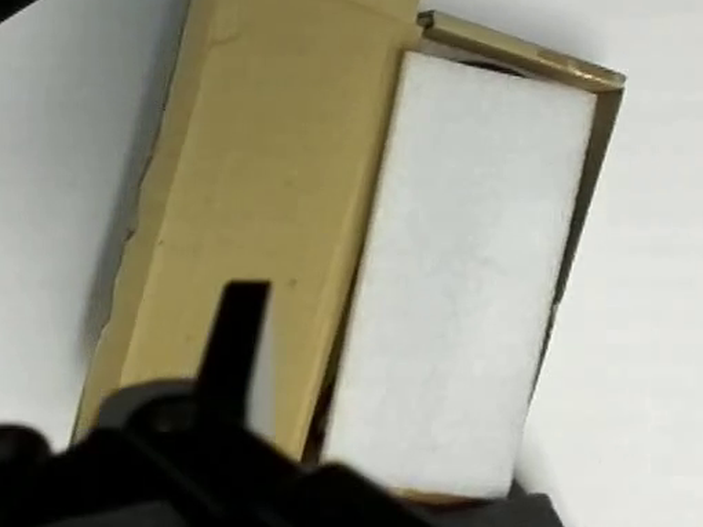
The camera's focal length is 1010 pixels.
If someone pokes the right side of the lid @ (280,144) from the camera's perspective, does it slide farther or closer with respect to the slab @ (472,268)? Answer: Farther.
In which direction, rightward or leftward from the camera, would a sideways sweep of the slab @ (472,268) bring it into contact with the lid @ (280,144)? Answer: Leftward.
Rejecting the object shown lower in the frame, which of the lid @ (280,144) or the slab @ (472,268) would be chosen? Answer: The lid.
